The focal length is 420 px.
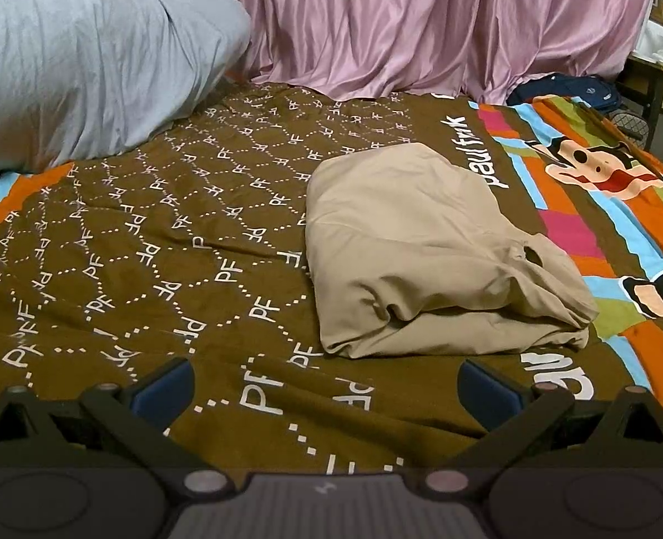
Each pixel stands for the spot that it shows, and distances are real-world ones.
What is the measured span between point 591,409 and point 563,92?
1.54 metres

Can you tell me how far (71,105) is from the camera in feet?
1.99

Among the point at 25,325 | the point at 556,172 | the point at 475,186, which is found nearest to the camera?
the point at 25,325

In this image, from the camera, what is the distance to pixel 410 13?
43.37 inches

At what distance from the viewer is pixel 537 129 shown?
1.01m

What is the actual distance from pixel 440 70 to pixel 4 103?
130.4 centimetres

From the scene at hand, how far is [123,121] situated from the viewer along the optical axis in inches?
28.10

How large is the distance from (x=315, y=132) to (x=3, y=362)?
0.73 metres

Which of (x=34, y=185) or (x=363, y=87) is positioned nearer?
(x=34, y=185)

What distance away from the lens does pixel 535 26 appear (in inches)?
47.39

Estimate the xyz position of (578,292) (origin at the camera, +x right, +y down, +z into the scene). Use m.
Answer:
(0.258, 0.024, 0.374)

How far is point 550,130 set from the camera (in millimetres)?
992

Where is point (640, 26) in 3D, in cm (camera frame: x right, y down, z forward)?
(126.4, -97.8, 109.7)

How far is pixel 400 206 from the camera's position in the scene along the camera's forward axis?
0.43 m

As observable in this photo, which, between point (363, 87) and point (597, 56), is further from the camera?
point (597, 56)

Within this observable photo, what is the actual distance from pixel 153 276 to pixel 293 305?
162mm

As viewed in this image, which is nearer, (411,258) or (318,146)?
(411,258)

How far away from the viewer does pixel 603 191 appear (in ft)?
2.40

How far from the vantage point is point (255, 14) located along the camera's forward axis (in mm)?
1233

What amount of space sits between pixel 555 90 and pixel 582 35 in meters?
0.34

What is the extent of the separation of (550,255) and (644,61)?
1.35 m

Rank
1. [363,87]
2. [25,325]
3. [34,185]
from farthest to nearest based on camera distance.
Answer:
[363,87] > [34,185] > [25,325]

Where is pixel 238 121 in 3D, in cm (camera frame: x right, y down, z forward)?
(-21.1, -33.6, 88.3)
